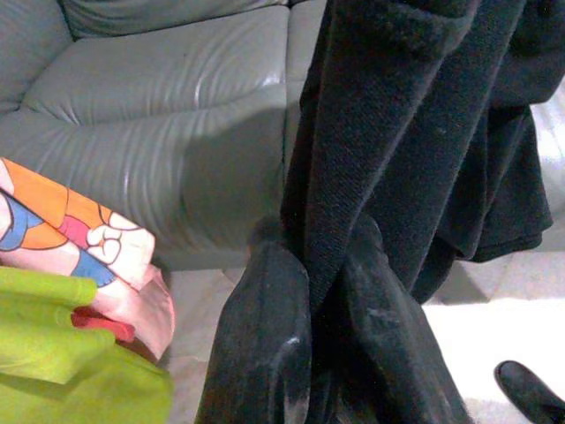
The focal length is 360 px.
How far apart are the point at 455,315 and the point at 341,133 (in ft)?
2.50

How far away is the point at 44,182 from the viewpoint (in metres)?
0.40

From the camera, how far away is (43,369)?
0.34 meters

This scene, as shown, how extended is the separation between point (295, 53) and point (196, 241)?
14.95 inches

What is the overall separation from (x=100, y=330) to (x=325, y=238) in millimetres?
434

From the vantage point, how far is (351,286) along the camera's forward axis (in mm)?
64

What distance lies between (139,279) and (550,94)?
1.761 feet

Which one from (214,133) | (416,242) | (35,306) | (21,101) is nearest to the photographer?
(416,242)

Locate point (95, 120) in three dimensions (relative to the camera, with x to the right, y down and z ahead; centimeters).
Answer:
(-33.8, -16.1, 62.8)

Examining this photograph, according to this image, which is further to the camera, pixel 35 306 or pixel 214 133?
pixel 214 133

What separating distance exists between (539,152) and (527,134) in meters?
0.07

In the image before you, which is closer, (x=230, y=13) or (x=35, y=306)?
(x=35, y=306)

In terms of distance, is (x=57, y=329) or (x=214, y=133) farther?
(x=214, y=133)

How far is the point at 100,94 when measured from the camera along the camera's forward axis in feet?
2.12

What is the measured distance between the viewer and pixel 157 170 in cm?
50.7

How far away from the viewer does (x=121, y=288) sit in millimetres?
479

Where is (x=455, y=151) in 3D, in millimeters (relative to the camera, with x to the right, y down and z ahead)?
(44, -16, 94)

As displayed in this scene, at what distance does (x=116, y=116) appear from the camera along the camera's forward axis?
2.039 feet

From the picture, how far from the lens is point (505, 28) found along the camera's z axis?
8.9 cm

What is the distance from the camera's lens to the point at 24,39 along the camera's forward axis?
0.69m

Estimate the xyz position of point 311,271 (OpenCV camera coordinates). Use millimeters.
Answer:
(5, 12, 69)

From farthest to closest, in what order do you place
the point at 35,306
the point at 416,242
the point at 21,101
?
the point at 21,101, the point at 35,306, the point at 416,242
